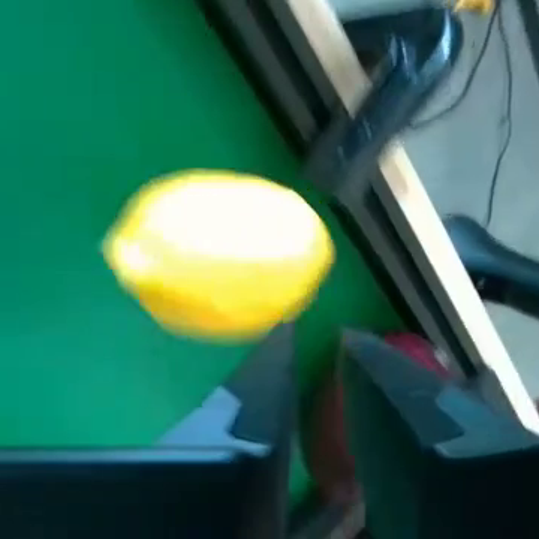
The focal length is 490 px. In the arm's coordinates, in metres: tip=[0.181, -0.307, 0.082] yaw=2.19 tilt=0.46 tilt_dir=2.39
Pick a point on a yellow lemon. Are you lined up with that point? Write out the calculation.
Yellow lemon: at (217, 246)
Spot straight below the gripper: (252, 294)
Error right in the image ≈ -0.010 m
Error up in the image ≈ 0.016 m
Image right, in the arm's axes = (cos(yaw), sin(yaw)) = (cos(2.19), sin(2.19)) = (-0.580, 0.814)
Image up, in the arm's axes = (-sin(yaw), cos(yaw)) = (-0.814, -0.580)
Move = error right * image right + error up * image up = -0.010 * (-0.580, 0.814) + 0.016 * (-0.814, -0.580) = (-0.007, -0.017) m
New position = tip + move = (0.181, -0.307) + (-0.007, -0.017) = (0.174, -0.324) m
Length of the move = sqrt((-0.007)^2 + (-0.017)^2) = 0.018 m
Lined up (within 0.02 m)? 0.018 < 0.02, so yes
